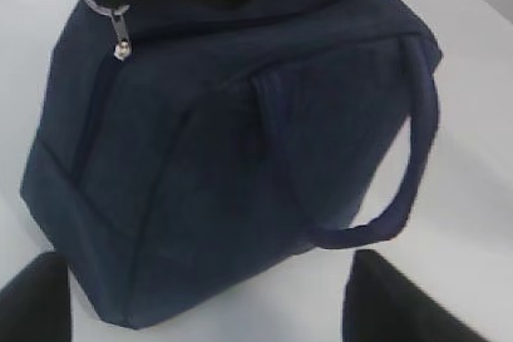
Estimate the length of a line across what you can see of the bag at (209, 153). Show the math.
Real size ≈ 22.1 cm
Opposite edges: (26, 173), (436, 129)
Apparent size = √((436 − 26)² + (173 − 129)²) = 412 px
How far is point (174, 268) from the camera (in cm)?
32.1
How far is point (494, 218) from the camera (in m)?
0.52
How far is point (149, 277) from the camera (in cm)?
32.1
